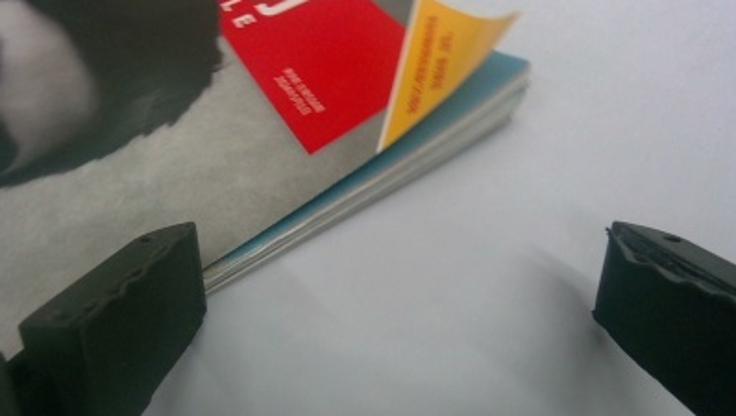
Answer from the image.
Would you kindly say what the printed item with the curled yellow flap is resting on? It is resting on a plain, pale white surface.
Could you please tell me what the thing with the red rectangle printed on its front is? It looks like a magazine or a thin paperback book.
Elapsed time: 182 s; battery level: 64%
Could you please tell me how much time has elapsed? 182 s
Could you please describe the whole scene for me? A magazine or thin book with a grey cover, a red printed block and a curled yellow flap lies on a pale, plain surface. Two dark gripper fingers reach in from the lower left and lower right. The rest of the surface in view looks empty.
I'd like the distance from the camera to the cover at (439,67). 5.2 inches
